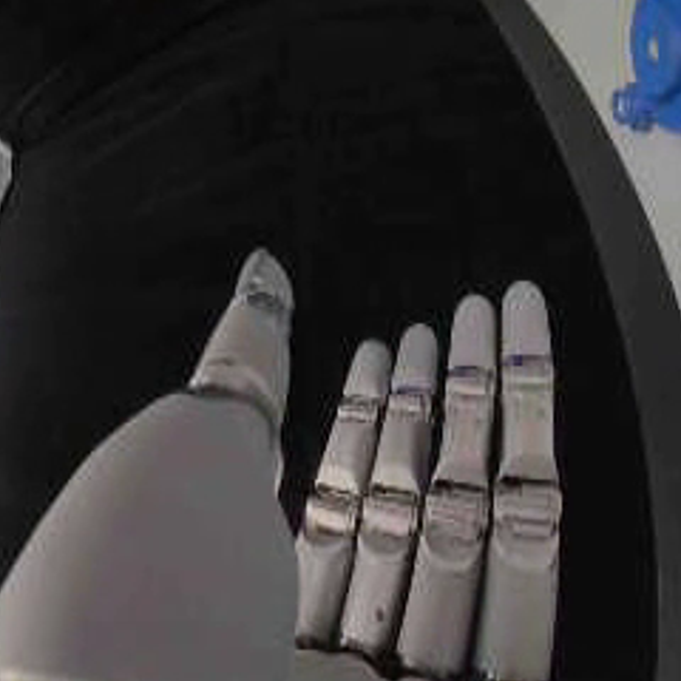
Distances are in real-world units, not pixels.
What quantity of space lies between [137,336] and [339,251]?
0.449 m

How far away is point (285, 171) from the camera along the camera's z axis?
2.637 feet

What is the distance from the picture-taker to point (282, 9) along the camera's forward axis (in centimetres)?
101.0

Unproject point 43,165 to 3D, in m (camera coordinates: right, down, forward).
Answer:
(-1.043, -0.571, 1.095)

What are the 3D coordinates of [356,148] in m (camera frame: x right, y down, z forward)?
(0.041, -0.320, 0.783)

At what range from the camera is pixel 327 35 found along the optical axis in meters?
0.929

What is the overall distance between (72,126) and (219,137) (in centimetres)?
73.7

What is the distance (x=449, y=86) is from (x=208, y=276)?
62.0 cm

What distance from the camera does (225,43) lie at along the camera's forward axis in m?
1.017

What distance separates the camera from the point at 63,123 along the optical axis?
1146mm

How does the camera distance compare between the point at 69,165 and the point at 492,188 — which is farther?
the point at 69,165

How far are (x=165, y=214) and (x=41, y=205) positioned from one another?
0.618 metres

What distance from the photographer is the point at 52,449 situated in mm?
709

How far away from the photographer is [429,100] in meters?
0.789

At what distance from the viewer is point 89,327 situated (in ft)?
2.601

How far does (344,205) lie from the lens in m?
0.743

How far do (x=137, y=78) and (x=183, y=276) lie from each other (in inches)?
29.80

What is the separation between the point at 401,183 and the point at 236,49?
0.643 meters

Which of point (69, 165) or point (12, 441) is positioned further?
point (69, 165)

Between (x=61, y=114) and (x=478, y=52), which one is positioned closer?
(x=478, y=52)

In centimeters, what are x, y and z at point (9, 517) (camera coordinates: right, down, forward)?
(-82.9, 33.8, 67.7)
